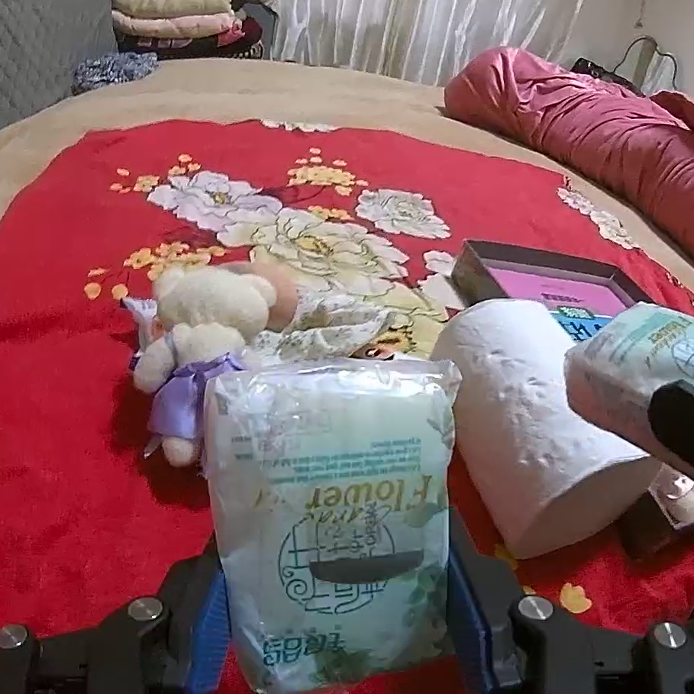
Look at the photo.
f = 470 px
To reach where the pale green tissue pack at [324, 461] sits, must the cream plush bear move closer to the camera or farther from the camera?
(A) closer
(B) farther
Answer: (A) closer
In the wrist camera image, does the white toilet roll need to be moved right or left to be at the cream plush bear?
(A) left
(B) right
Answer: (A) left
Does the pale green tissue pack have a width below 0.022 m?
(A) Yes
(B) No
Answer: (B) No
Compared with the pale green tissue pack, is the cream plush bear further right or left in the photo?
(A) left
(B) right
Answer: (A) left
How does the pale green tissue pack compare with the white toilet roll in distance from the camera? Select closer or farther.
(A) farther
(B) closer
Answer: (B) closer
Image-space vertical direction of the cream plush bear relative to the white toilet roll: up or down?
(A) down
(B) up
Answer: (B) up
The cream plush bear remains still. In the picture, must the pale green tissue pack travel down or up to get to it?
(A) down
(B) up
Answer: (B) up
